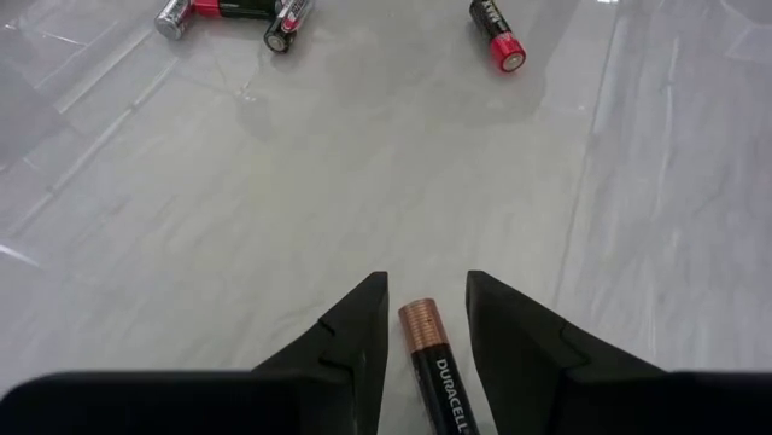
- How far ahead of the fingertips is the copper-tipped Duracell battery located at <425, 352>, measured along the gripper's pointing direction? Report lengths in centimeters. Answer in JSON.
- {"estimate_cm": 1}
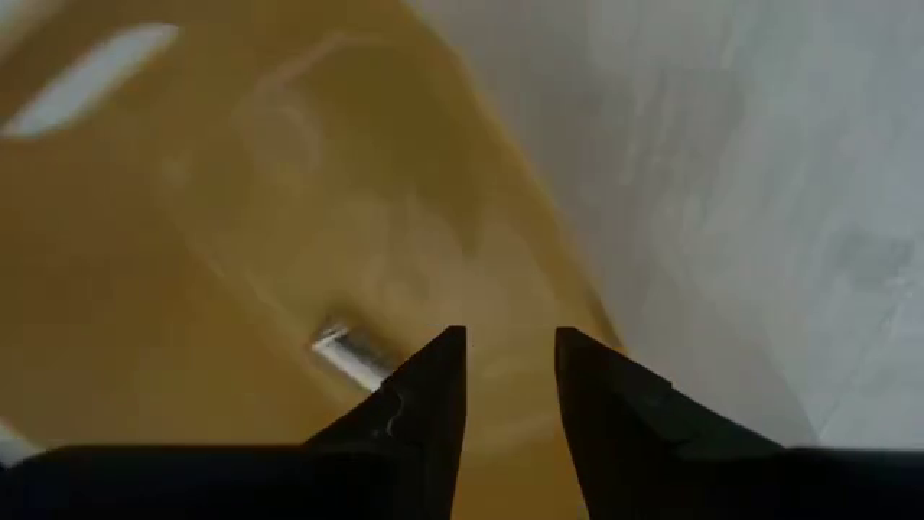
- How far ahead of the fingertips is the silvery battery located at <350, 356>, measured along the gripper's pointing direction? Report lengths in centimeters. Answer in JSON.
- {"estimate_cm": 3}
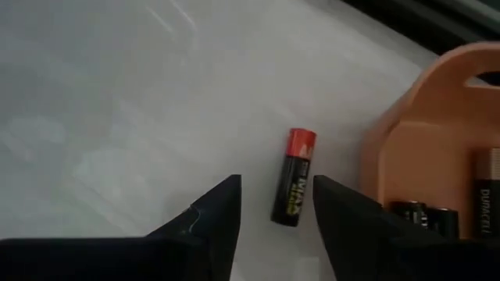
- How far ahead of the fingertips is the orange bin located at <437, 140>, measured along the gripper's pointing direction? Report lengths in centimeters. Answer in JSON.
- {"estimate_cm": 4}
